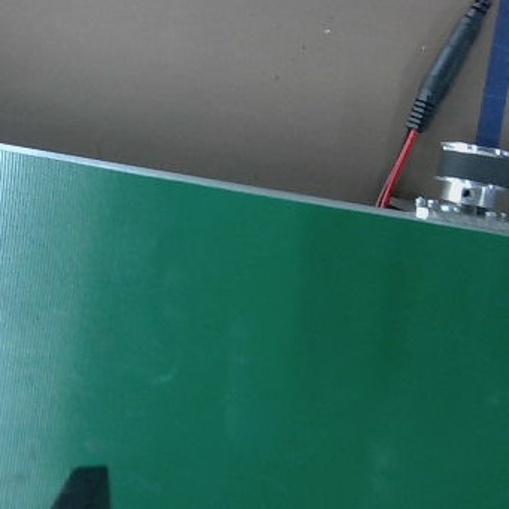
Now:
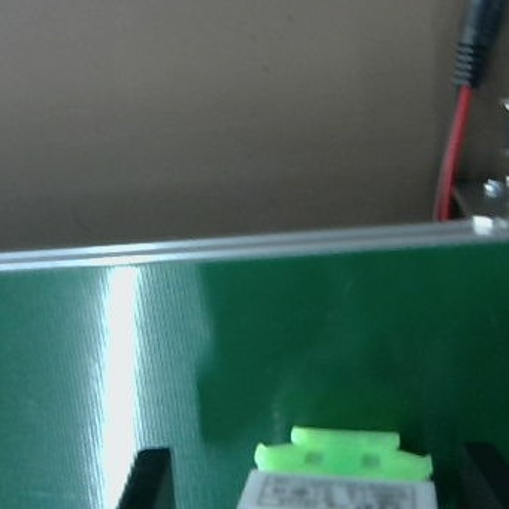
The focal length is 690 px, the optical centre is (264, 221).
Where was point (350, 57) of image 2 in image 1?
[338, 87]
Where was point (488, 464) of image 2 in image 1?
on the gripper
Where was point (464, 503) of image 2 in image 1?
on the gripper
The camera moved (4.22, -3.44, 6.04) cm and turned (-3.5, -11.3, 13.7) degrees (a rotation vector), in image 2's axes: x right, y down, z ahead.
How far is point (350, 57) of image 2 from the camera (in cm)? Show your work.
Same point in image 1: (338, 87)
Lens distortion: small
Without the rotation = (338, 87) rotated by (3.5, 11.3, -13.7) degrees = (440, 6)
Shift in x = 440 - 350 = 90 px
Pixels from centre = 440 - 264 = 176 px
Depth = (focal length · move right - pixels from centre · move ahead) / shift = (690 · 4.22 - 176 · 6.04) / 90 = (2911.8 - 1063.04) / 90 = 1848.76 / 90 = 20.5 cm
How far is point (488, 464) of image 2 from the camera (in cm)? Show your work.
Same point in image 1: it moves with the camera, so can't triangulate
Estimated depth ≈ 14.0 cm
